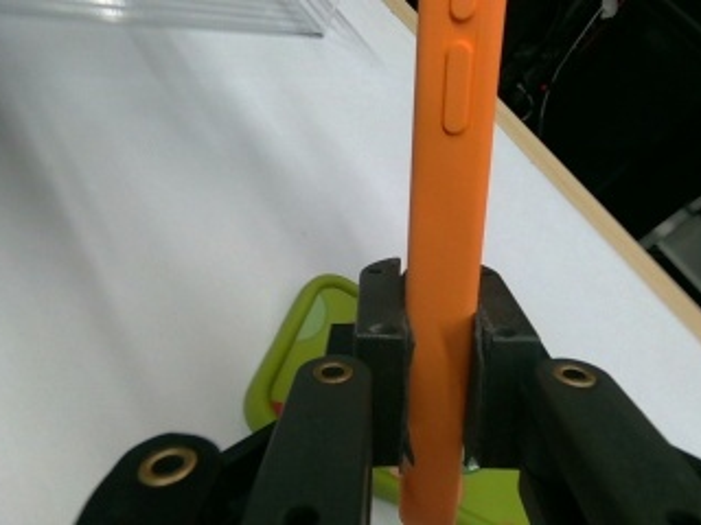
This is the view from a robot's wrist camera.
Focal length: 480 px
Q: the spot at pixel (307,134) further than 20 centimetres from cam
Return JSON.
A: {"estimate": true}
Q: Which is further off, the spot at pixel (669,132) or the spot at pixel (189,294)? Return JSON.
A: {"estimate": "spot at pixel (669,132)"}
Q: Can you estimate how far the spot at pixel (307,134) is from the spot at pixel (97,112) in centimeters? Return JSON.
A: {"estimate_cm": 11}
Q: Give the depth of the spot at pixel (513,197) relative to the camera. (Unit: centimeters) Return JSON.
A: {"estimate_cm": 34}
Q: How far from the camera would you say the spot at pixel (97,112) is in centimeters? Return JSON.
A: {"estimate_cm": 22}
Q: Let me check the distance from the spot at pixel (513,197) to the spot at pixel (669,132). (Unit: centimeters) Return JSON.
A: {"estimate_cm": 112}
